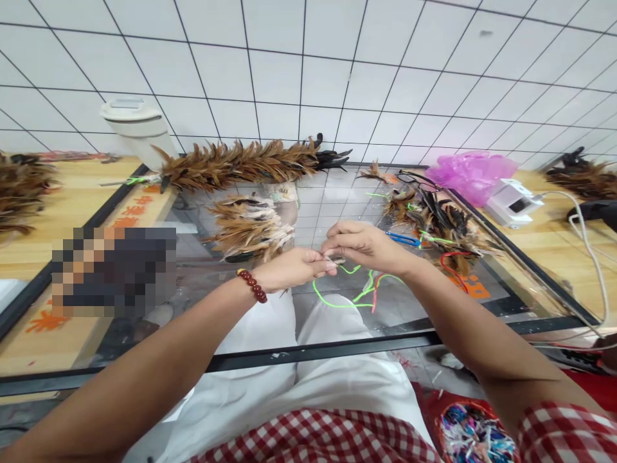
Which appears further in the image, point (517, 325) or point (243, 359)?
point (517, 325)

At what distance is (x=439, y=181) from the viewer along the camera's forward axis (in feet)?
1.856

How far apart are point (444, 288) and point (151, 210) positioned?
1.699 feet

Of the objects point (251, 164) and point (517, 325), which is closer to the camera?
point (517, 325)

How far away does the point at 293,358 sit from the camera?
0.234 metres

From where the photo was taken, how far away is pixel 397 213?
44.3 cm

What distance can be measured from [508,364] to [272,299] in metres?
0.394

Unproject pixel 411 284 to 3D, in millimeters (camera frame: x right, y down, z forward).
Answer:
(132, 90, 253)

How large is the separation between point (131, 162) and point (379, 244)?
653mm

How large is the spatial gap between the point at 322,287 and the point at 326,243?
87.5 cm

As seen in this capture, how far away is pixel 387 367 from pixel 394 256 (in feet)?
1.213

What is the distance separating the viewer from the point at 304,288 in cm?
105.5

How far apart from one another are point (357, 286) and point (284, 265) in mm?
1051

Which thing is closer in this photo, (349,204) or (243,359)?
(243,359)

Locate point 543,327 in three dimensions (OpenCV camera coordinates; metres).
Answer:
(0.348, 0.188, 0.282)

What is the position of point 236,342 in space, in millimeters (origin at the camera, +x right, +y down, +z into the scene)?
(-138, 286, 397)

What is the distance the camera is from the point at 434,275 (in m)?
0.248

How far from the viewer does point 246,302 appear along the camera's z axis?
0.742 ft

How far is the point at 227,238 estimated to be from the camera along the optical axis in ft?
1.126

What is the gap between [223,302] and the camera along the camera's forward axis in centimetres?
20.9

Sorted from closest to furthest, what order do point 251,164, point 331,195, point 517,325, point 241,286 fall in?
point 241,286
point 517,325
point 251,164
point 331,195

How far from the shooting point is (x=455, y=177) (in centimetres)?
51.4

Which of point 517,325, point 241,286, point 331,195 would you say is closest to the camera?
point 241,286
